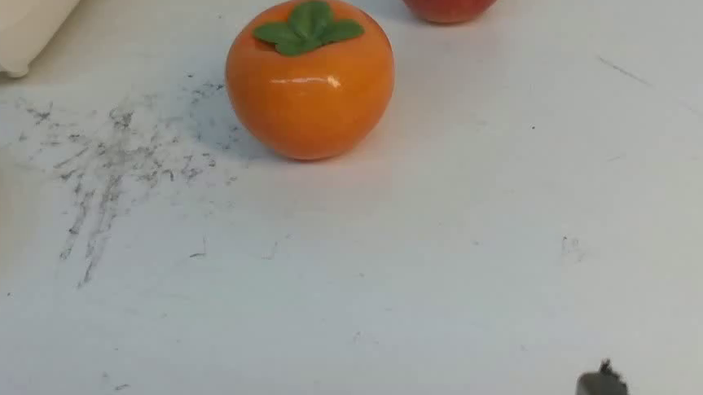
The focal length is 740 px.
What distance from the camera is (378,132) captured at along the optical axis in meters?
0.396

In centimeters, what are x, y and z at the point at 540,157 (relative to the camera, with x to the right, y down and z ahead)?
(9.5, -2.0, 36.7)

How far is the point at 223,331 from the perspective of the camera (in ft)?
0.973

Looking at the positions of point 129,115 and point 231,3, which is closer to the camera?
point 129,115

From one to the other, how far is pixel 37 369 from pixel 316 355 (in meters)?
0.107

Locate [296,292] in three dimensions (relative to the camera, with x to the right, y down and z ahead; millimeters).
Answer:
(-23, 40, 309)

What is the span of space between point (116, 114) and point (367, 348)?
0.742 ft

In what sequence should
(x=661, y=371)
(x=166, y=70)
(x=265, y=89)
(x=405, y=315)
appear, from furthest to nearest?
1. (x=166, y=70)
2. (x=265, y=89)
3. (x=405, y=315)
4. (x=661, y=371)

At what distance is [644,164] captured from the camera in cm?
35.5

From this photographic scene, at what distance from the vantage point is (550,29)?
18.35 inches

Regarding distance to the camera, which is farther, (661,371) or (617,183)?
(617,183)

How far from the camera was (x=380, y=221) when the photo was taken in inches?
13.37

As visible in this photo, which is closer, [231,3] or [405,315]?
[405,315]

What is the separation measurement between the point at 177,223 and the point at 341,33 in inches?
4.65

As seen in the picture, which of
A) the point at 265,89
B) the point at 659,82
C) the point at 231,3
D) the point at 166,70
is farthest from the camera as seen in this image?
the point at 231,3

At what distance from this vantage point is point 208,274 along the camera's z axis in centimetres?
32.2

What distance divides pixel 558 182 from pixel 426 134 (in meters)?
0.076

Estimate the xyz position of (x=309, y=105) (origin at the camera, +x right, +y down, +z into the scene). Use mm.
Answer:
(-19, -42, 342)

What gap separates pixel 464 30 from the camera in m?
0.475

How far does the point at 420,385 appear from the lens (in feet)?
0.874

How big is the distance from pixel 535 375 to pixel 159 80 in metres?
0.296

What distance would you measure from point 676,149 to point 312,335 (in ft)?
0.678

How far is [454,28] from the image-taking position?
478mm
